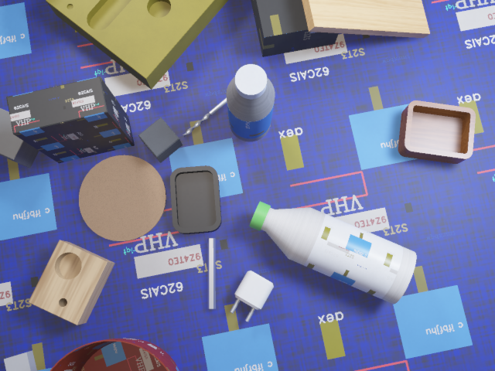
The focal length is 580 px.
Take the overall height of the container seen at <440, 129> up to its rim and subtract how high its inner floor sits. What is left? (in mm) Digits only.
24
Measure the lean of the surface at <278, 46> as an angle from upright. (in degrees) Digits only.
0
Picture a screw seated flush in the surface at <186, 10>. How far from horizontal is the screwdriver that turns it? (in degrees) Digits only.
90
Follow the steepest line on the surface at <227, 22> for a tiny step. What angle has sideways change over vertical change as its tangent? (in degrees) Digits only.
90
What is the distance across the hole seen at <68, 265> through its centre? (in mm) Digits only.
29
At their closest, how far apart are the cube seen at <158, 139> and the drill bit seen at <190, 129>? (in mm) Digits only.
8
